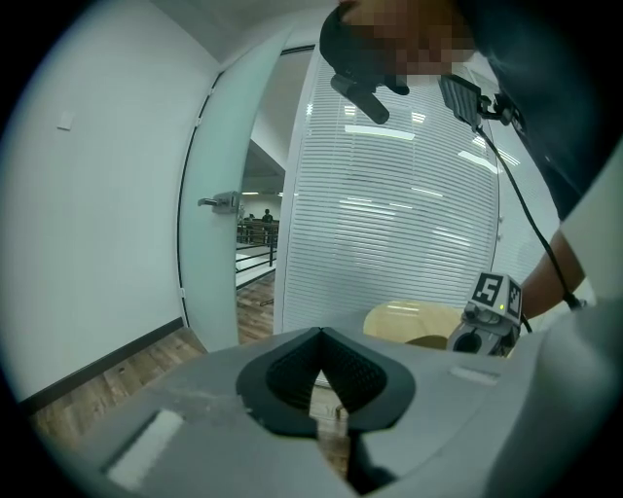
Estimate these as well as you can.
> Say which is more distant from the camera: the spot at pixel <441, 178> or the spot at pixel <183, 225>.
the spot at pixel <183, 225>
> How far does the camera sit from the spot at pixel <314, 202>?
0.647 metres
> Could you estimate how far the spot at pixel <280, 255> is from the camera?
0.693 metres
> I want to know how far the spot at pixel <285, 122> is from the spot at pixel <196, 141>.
2.562 metres
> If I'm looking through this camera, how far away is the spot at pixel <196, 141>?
0.741 metres
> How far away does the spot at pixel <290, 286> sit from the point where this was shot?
0.719 metres
